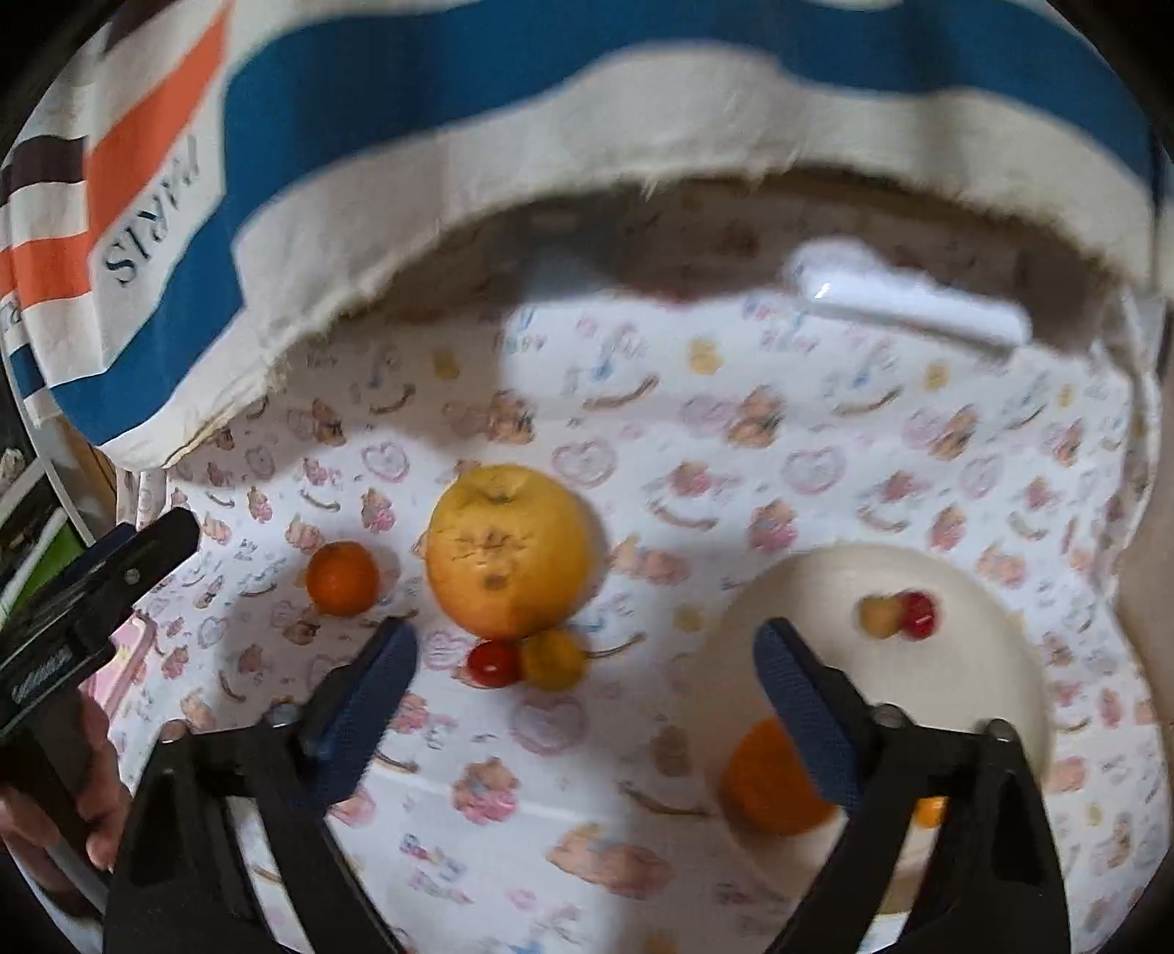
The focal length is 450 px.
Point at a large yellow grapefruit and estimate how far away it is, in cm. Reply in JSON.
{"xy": [507, 548], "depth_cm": 19.3}
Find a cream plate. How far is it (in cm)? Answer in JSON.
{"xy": [817, 584], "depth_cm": 21.4}
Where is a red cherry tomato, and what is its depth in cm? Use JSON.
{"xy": [495, 664], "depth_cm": 20.1}
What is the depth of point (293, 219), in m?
0.098
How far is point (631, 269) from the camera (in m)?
0.253
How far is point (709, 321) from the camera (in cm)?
19.6
